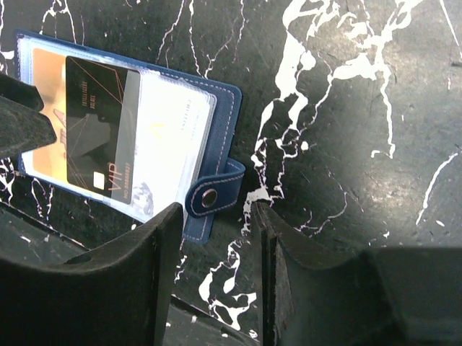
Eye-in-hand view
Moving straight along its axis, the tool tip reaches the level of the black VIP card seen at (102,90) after 3 inches.
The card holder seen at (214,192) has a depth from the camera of 6 inches.
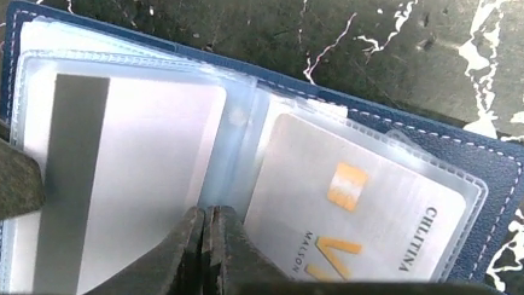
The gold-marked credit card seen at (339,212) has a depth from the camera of 5 inches.
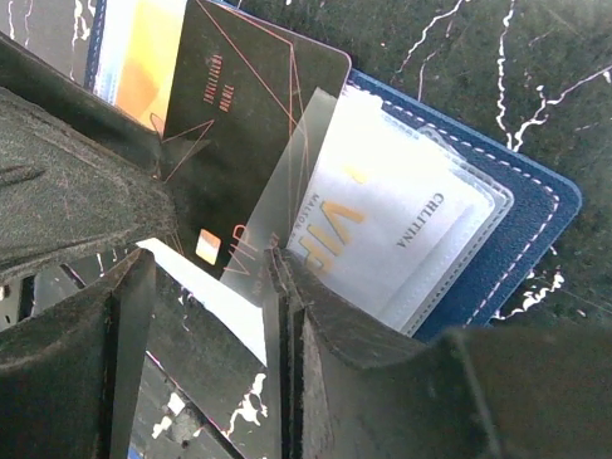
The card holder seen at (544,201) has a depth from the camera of 4 inches.
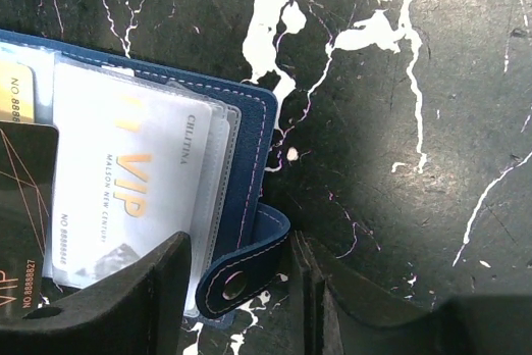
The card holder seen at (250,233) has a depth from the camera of 6 inches.
